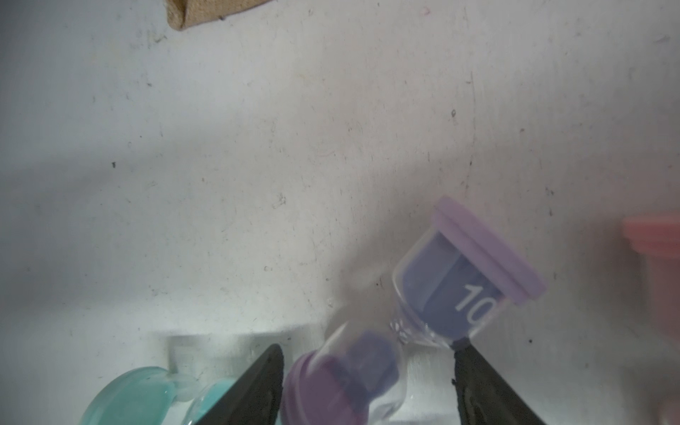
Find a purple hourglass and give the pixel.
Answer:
(453, 290)

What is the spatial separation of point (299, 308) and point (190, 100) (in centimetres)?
13.0

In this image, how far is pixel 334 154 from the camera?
0.119 meters

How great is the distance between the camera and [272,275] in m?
0.128

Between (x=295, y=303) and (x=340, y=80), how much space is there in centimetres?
10.8

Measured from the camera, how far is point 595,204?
9.2cm

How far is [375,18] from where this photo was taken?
11.3cm

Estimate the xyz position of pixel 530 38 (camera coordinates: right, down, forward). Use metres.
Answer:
(0.075, -0.068, 0.097)

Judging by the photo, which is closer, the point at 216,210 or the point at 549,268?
the point at 549,268

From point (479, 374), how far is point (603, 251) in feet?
0.230

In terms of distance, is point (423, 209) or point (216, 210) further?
point (216, 210)

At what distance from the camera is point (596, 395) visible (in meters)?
0.091

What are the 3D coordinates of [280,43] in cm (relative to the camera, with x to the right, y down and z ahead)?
(-3.5, -8.5, 12.6)

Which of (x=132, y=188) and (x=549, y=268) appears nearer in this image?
(x=549, y=268)

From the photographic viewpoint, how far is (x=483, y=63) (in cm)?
10.2

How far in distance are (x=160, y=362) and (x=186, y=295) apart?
1.77 inches

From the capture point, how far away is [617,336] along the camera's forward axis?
0.295 ft

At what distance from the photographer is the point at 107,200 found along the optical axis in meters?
0.159
